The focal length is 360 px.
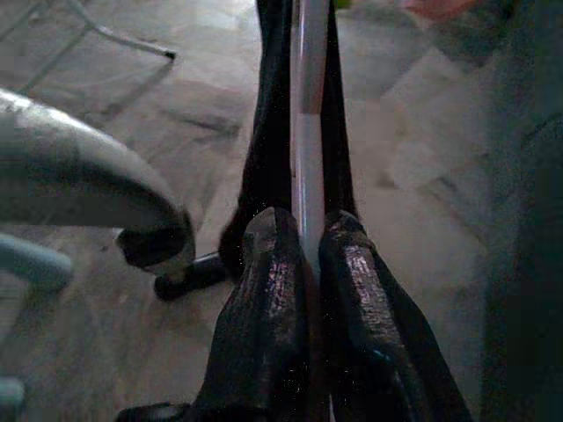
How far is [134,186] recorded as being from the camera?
0.325 m

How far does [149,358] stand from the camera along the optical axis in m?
0.649

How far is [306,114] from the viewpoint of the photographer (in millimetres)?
106

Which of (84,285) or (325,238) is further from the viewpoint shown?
(84,285)

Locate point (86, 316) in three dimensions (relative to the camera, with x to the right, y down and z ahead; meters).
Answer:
(-0.384, 0.217, 0.696)

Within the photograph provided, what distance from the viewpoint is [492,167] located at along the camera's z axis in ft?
2.864

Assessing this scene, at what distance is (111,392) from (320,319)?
0.705 meters

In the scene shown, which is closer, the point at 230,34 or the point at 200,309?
the point at 200,309

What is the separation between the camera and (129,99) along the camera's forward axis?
0.972 meters

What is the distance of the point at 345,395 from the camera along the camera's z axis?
0.063m

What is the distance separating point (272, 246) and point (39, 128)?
0.250 m

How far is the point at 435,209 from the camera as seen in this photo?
83.0 centimetres

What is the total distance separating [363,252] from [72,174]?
0.859 feet

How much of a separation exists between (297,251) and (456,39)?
1230mm

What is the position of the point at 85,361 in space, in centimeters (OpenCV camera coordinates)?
(-36.3, 29.0, 65.5)

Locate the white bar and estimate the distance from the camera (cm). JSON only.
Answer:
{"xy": [303, 132], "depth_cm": 10.4}

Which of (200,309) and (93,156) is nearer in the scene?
(93,156)

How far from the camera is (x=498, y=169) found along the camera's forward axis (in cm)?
86.6
